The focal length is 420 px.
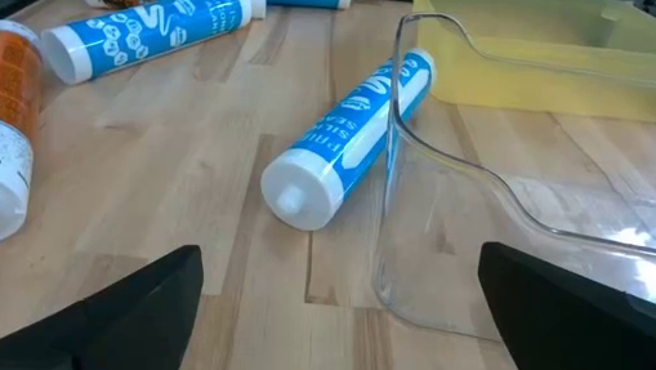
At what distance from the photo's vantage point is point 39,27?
1.484 feet

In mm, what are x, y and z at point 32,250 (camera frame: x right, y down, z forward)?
(-165, 37, 224)

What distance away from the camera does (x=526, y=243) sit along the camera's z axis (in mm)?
274

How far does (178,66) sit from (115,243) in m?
0.235

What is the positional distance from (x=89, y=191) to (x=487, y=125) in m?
0.329

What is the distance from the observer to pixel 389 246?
258mm

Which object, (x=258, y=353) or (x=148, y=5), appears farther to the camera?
(x=148, y=5)

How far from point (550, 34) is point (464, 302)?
0.448 m

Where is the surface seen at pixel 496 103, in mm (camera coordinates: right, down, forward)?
(161, -78, 408)

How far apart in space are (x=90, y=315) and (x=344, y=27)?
21.01 inches

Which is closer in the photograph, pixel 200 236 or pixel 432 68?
pixel 200 236

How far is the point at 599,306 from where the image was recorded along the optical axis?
0.232 feet

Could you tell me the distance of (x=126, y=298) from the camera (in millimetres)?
72

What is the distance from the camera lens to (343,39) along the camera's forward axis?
1.685 feet

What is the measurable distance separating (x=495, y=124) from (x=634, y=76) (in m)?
0.130

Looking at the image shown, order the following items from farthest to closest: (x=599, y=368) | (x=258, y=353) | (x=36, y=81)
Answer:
(x=36, y=81), (x=258, y=353), (x=599, y=368)

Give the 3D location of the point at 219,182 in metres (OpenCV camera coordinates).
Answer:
(-0.075, -0.002, 0.286)

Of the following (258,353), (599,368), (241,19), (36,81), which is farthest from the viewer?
(241,19)

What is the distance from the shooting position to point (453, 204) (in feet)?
0.974

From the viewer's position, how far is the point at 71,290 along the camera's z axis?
0.683ft

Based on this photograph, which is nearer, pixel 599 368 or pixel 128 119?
pixel 599 368

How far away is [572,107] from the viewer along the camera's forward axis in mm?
410

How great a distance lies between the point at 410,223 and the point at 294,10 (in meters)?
0.416
